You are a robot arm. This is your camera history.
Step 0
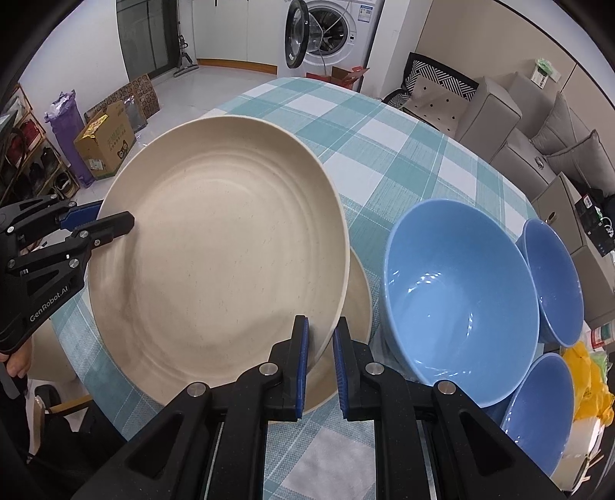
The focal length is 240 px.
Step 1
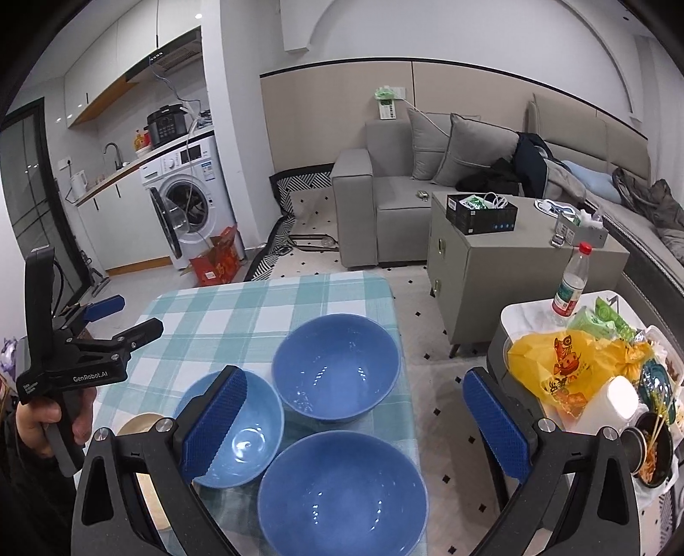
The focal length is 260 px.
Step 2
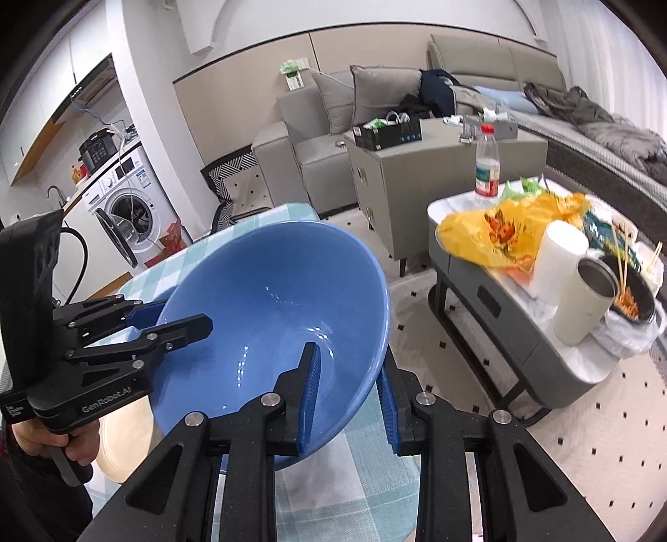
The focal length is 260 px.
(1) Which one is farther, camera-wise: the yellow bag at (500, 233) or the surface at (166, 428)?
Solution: the yellow bag at (500, 233)
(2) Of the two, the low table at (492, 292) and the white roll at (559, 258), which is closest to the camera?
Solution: the white roll
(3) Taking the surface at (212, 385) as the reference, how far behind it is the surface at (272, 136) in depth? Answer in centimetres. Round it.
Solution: 92 cm
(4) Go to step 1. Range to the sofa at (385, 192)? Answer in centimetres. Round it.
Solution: 134 cm
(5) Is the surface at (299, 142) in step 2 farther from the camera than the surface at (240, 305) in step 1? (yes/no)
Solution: yes
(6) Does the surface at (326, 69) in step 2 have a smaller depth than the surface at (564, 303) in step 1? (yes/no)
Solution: no
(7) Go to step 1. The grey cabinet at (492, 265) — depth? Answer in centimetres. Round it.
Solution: 61 cm
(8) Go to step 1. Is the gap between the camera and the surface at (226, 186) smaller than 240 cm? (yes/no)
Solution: yes
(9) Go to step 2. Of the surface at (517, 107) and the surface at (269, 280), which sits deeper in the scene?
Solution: the surface at (517, 107)
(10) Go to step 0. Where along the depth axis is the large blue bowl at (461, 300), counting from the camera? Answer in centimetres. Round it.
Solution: 21 cm
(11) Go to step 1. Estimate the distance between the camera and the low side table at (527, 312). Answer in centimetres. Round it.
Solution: 56 cm
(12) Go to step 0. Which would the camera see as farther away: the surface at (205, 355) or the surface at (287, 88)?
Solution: the surface at (287, 88)
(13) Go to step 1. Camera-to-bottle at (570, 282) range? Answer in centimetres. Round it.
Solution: 44 cm
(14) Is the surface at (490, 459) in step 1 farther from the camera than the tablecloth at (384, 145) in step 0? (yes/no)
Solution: yes
